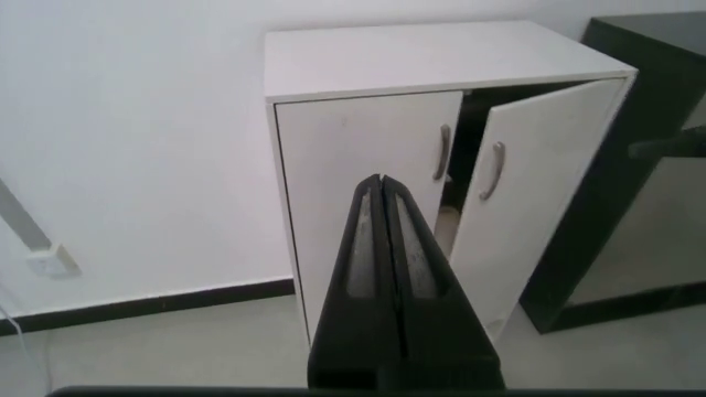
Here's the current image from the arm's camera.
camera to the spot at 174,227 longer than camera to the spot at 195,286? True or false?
False.

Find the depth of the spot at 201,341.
Approx. 1093 millimeters.

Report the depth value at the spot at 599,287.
Approx. 989 millimeters.

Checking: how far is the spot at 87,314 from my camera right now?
Approx. 1095 millimeters.

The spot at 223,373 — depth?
Approx. 1031 millimeters.

